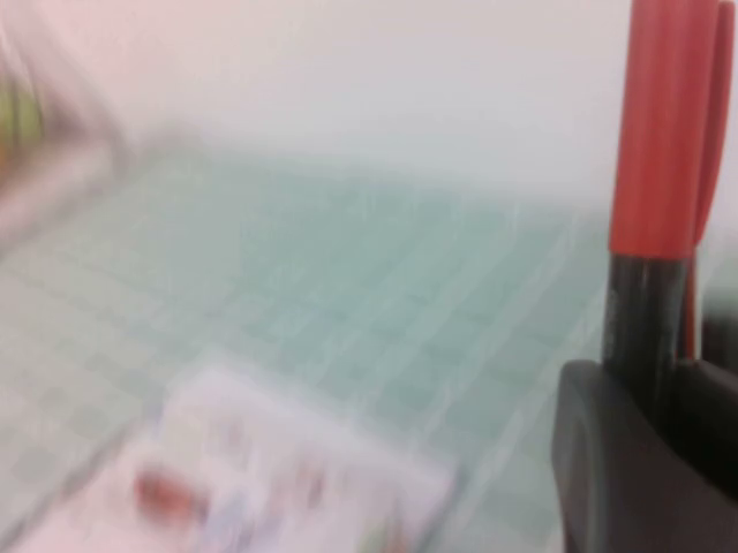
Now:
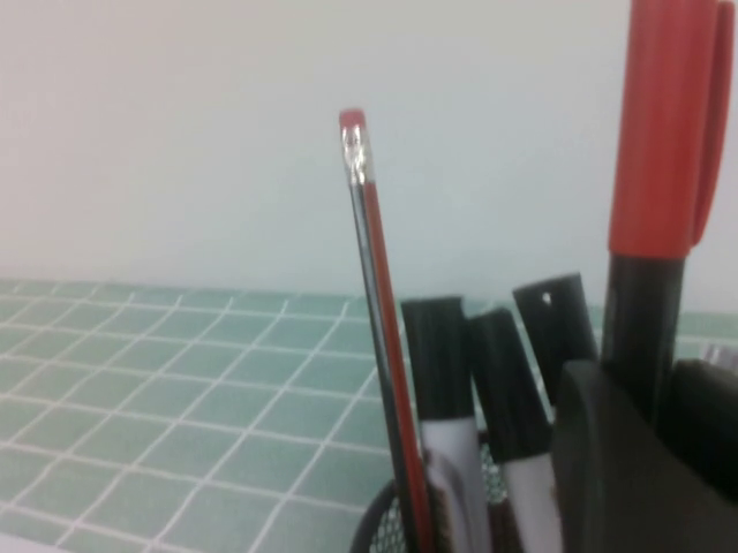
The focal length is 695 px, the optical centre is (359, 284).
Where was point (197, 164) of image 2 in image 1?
[436, 109]
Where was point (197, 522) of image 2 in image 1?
[440, 431]
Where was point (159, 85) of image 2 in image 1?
[413, 37]
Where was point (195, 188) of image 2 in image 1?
[430, 130]
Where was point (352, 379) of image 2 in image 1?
[567, 326]
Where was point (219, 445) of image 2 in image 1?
[452, 369]
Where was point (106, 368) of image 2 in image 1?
[348, 284]
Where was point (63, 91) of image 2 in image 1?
[324, 34]
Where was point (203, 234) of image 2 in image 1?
[431, 170]
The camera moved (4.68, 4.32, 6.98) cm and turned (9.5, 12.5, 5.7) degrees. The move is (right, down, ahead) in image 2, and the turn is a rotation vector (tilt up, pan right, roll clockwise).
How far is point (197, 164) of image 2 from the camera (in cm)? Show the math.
In image 1: (436, 109)
Lens distortion: small
With the camera's turn undone = (436, 109) rotated by (-9.5, -12.5, -5.7) degrees = (272, 229)
Shift in x = 272 - 197 = 75 px
Pixels from centre = 272 - 359 = -87 px
Depth = (focal length · move right - pixels from centre · move ahead) / shift = (695 · 4.68 - (-87) · 6.98) / 75 = (3252.6 - (-607.26)) / 75 = 3859.86 / 75 = 51.5 cm
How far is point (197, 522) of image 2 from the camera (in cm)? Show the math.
In image 1: (440, 431)
Lens distortion: small
With the camera's turn undone = (440, 431) rotated by (-9.5, -12.5, -5.7) degrees = (309, 555)
Shift in x = 309 - 197 = 112 px
Pixels from centre = 309 - 359 = -50 px
Depth = (focal length · move right - pixels from centre · move ahead) / shift = (695 · 4.68 - (-50) · 6.98) / 112 = (3252.6 - (-349)) / 112 = 3601.6 / 112 = 32.2 cm
